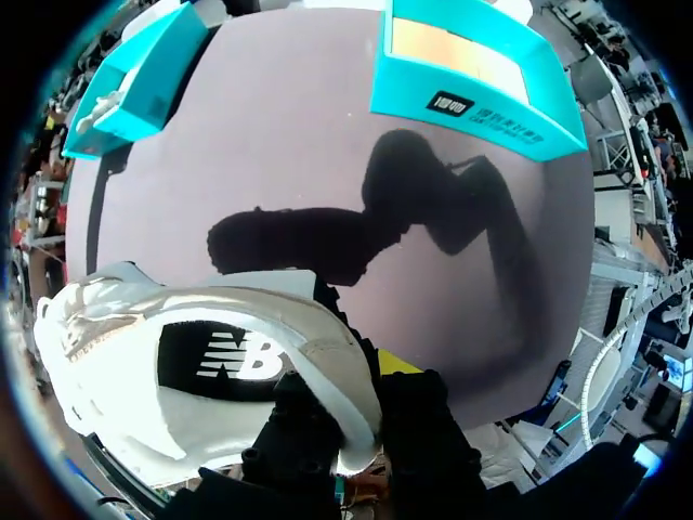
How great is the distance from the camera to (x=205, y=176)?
28.8 cm

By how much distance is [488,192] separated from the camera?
33.7 centimetres

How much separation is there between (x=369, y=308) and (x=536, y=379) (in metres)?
0.524

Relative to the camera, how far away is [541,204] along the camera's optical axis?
1.150ft

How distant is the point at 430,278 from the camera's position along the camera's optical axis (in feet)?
1.139

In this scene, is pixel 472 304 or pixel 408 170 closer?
pixel 408 170

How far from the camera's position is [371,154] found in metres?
0.311

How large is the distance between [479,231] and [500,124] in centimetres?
18.5

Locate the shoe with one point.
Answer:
(196,369)

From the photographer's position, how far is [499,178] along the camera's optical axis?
335 millimetres

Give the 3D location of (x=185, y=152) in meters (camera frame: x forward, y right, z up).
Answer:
(0.274, -0.310, 0.202)

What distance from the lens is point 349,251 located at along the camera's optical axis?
1.080ft

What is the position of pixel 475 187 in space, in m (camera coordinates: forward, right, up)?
(0.334, 0.192, 0.132)

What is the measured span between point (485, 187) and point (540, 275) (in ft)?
0.752

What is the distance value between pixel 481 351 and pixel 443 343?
96mm

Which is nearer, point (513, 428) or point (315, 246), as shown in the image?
point (315, 246)

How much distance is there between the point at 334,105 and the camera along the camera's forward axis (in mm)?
293
